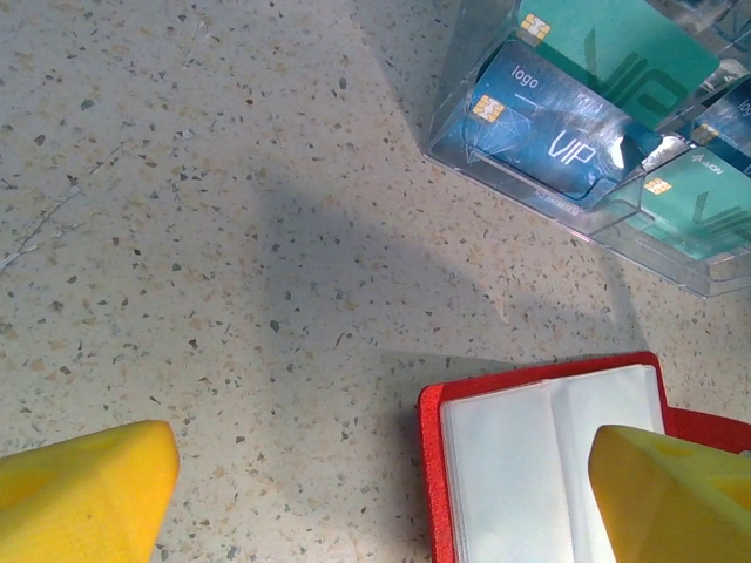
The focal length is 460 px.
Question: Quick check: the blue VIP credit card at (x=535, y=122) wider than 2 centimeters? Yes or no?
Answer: Yes.

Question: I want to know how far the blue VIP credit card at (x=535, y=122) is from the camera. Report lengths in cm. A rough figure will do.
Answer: Close to 19 centimeters.

